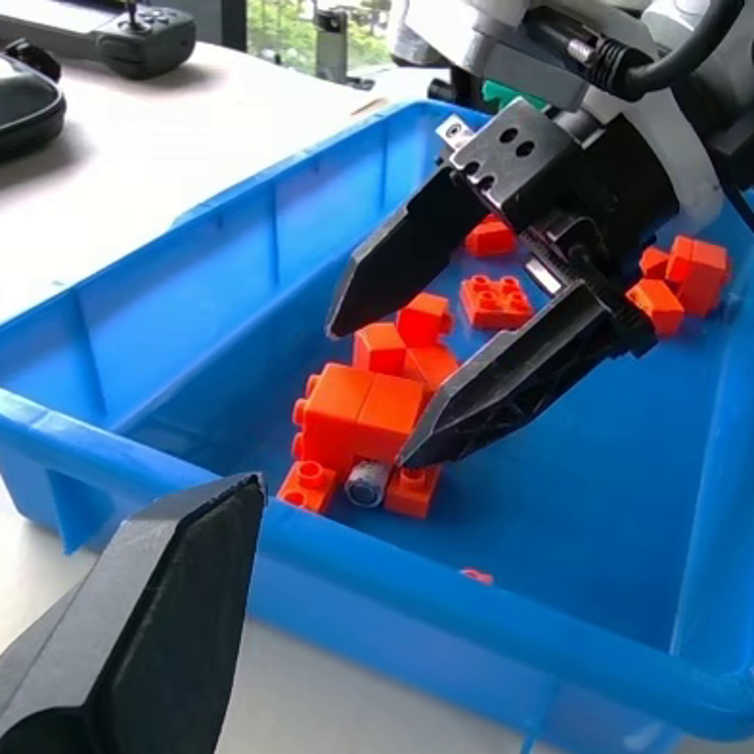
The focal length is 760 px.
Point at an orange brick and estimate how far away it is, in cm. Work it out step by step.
Position in the image: (410, 487)
Edge pixels: (388, 483), (433, 494)
Size in the image = √((433 - 388)² + (494 - 483)²) = 46 px
Physical size ≈ 1.5 cm
Distance = focal length × physical size / size in the image = 760 × 1.5 / 46 = 24.8 cm
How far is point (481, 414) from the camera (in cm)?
22.5
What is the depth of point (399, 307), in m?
0.29
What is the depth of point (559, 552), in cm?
25.4
